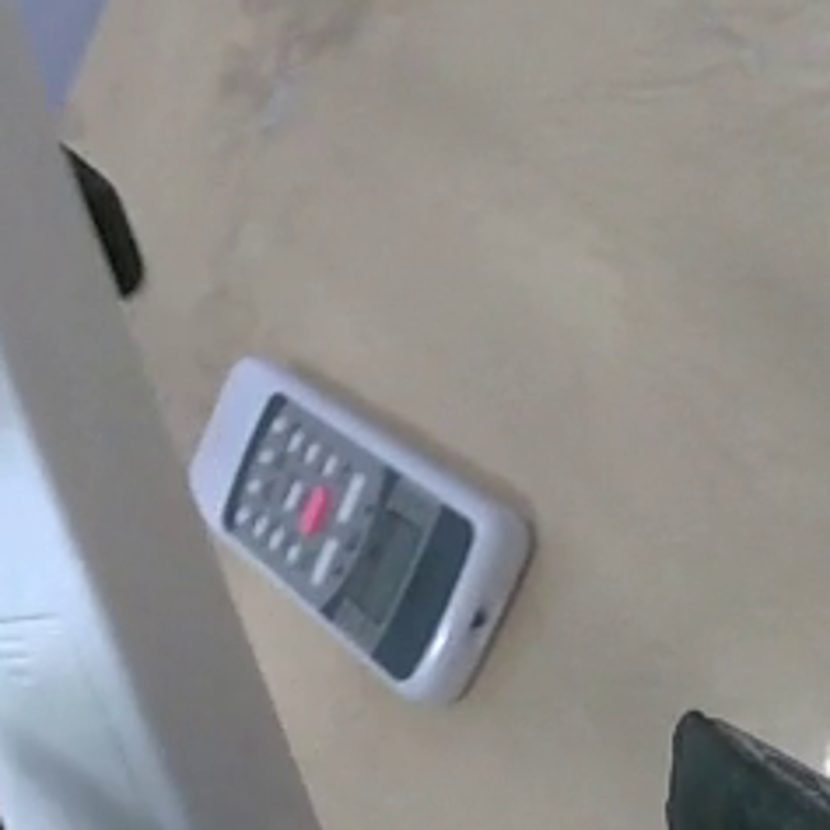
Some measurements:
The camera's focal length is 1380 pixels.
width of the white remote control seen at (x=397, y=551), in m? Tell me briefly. The white remote control seen at (x=397, y=551) measures 0.053 meters across.
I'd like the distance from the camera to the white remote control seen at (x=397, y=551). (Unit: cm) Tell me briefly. The depth of the white remote control seen at (x=397, y=551) is 35.5 centimeters.
